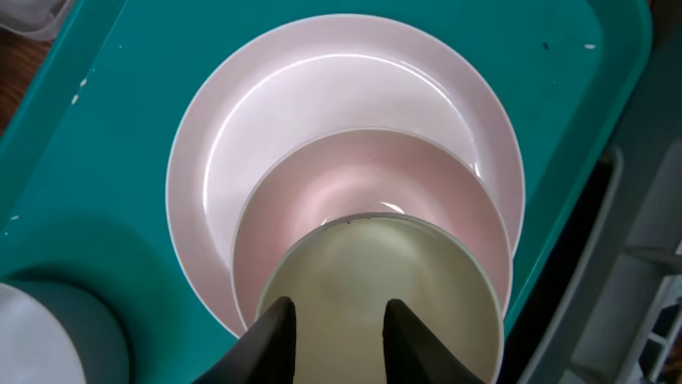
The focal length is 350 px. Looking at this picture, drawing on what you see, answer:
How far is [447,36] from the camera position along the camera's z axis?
202 millimetres

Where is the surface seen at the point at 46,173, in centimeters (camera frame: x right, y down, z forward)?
(-18.2, -1.1, 21.4)

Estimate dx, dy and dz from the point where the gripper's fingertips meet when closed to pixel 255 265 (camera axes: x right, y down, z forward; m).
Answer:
(-0.037, -0.002, 0.059)

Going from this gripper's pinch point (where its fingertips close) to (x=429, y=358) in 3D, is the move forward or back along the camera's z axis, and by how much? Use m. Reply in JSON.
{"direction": "back", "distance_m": 0.033}

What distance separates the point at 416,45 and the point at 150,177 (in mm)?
173

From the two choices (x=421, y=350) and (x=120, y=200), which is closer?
(x=421, y=350)

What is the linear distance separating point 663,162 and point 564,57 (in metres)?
0.083

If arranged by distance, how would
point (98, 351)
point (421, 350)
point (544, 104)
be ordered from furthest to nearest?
point (544, 104) > point (98, 351) > point (421, 350)

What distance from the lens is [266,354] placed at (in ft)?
0.219

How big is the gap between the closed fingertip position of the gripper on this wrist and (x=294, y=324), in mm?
12

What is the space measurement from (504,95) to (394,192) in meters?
0.086

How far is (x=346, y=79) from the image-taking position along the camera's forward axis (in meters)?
0.197

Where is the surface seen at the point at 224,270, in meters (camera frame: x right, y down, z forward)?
(-0.062, 0.044, 0.189)

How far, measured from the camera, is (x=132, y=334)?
20.4 centimetres

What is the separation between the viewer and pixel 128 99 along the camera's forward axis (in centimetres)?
21.3

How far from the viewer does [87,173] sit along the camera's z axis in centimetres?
21.2

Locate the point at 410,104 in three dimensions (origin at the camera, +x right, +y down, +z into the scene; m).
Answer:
(0.041, -0.048, 0.193)

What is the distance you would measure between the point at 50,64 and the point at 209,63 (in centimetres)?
9.3

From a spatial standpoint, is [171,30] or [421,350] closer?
[421,350]

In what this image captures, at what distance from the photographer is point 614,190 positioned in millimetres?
160

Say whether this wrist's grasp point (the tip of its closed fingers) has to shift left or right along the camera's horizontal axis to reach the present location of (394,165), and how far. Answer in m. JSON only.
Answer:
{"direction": "right", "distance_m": 0.030}

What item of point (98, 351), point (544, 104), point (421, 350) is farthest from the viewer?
point (544, 104)

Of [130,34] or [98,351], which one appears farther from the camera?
[130,34]

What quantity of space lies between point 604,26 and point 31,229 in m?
0.362

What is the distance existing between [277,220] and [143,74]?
5.21 inches

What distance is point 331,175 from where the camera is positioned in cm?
19.0

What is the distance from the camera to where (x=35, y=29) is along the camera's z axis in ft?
0.702
